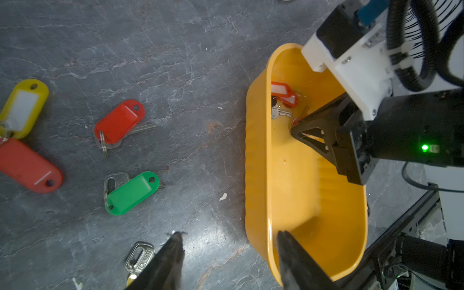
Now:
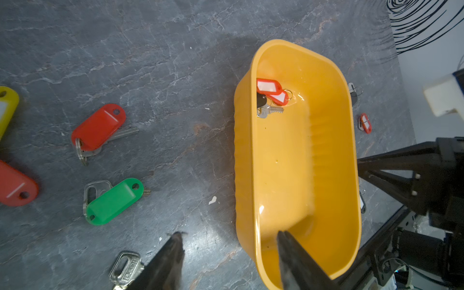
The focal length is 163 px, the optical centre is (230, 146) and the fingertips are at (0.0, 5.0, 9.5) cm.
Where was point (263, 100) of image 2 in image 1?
[274, 101]
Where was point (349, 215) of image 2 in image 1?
[355, 217]
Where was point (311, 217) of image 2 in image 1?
[317, 218]
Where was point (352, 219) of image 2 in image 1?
[359, 221]
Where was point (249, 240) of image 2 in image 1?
[259, 236]
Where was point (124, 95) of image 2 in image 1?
[143, 92]
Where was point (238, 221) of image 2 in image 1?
[247, 218]
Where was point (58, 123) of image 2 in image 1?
[82, 116]
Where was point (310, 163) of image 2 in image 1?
[317, 165]
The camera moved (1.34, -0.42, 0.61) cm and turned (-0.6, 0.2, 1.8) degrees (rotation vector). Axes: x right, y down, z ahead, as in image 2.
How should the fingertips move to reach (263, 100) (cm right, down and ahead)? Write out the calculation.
In image 1: (274, 101)
Lens distortion: small
Without the rotation = (274, 101) rotated by (0.6, -0.2, -1.8) degrees = (272, 98)
Disparity in x = 272 - 263 = 9 px, too small to triangulate
Depth by eye ≈ 23.1 cm
Right of the camera ≈ 4.7 cm
Down from the camera ≈ -6.1 cm
Offset = (right, down, depth) - fingertips = (4.7, -6.1, 23.1) - (0.0, 5.0, 9.5) = (4.7, -11.1, 13.6) cm
Between the fingers? no
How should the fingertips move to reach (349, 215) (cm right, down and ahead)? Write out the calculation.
In image 1: (355, 217)
Lens distortion: small
Without the rotation = (355, 217) rotated by (0.6, -0.2, -1.8) degrees = (356, 211)
Disparity in x = 356 - 349 = 7 px, too small to triangulate
Depth by eye ≈ 21.5 cm
Right of the camera ≈ 15.8 cm
Down from the camera ≈ 8.6 cm
Offset = (right, down, depth) - fingertips = (15.8, 8.6, 21.5) - (0.0, 5.0, 9.5) = (15.8, 3.6, 12.0) cm
Between the fingers? no
